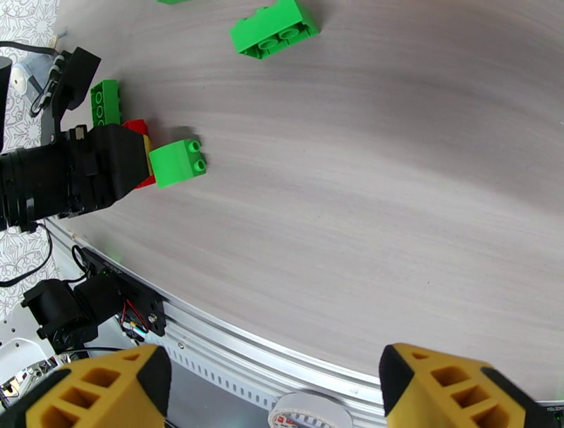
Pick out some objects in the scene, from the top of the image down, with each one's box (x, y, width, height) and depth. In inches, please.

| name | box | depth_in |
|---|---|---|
| green toy brick | [231, 0, 89, 60] | 5.7 |
| green toy brick | [90, 80, 31, 46] | 9.6 |
| white tape roll | [269, 392, 83, 36] | 9.6 |

